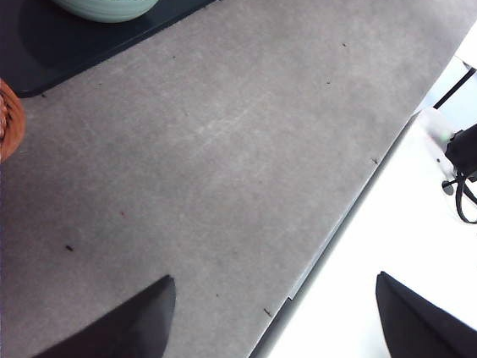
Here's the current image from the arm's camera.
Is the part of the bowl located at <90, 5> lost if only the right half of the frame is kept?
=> yes
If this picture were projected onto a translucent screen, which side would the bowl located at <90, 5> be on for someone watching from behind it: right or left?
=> right
